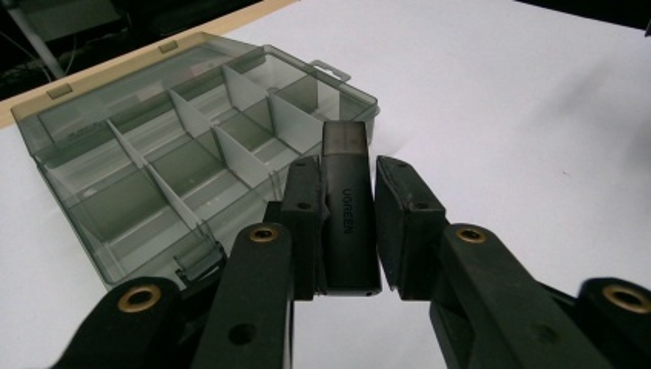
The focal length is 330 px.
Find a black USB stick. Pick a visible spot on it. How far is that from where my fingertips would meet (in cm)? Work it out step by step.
Where the fingertips would meet: pixel (354, 206), depth ~ 11.4 cm
Black USB stick: pixel (350, 263), depth ~ 8.6 cm
Forward = object depth - fingertip depth = 8.6 - 11.4 = -2.8 cm
Right of the fingertips ~ -0.3 cm
Down from the fingertips ~ 1.3 cm
Straight-line distance = sqrt(forward**2 + right**2 + down**2) = sqrt((-2.8)**2 + (-0.3)**2 + 1.3**2) = 3.1 cm
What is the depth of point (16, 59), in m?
1.540
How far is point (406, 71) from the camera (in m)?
0.337
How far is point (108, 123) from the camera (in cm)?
23.4
